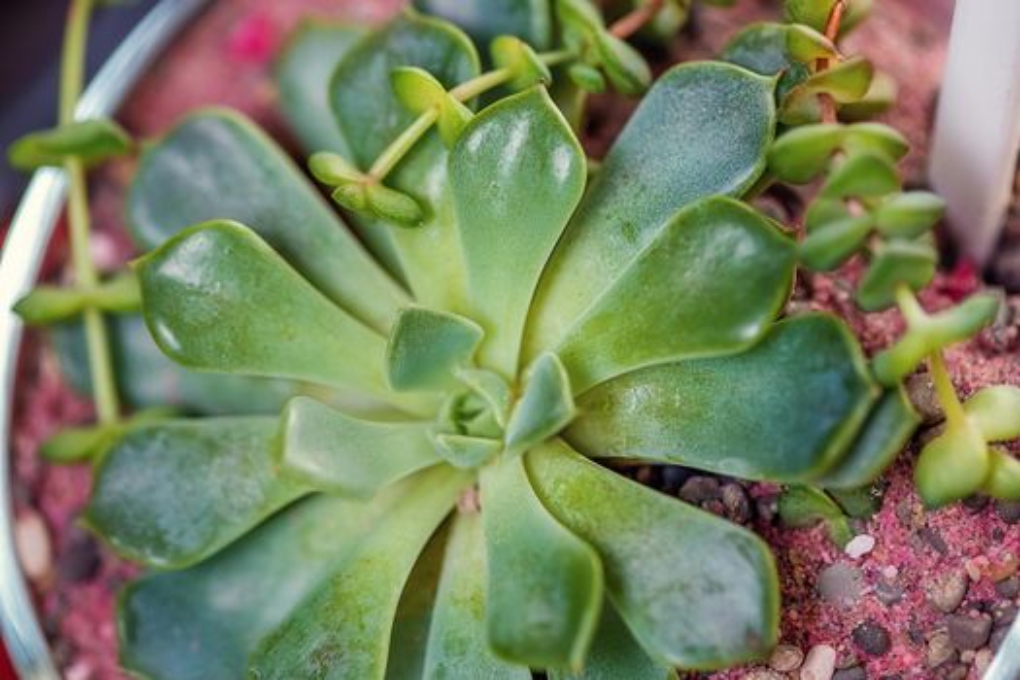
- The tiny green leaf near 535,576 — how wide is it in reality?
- 12 millimeters
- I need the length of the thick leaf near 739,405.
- 33 millimeters
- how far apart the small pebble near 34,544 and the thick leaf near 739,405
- 105 millimeters
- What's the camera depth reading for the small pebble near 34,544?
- 269 millimeters
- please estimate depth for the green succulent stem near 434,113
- 231 millimeters
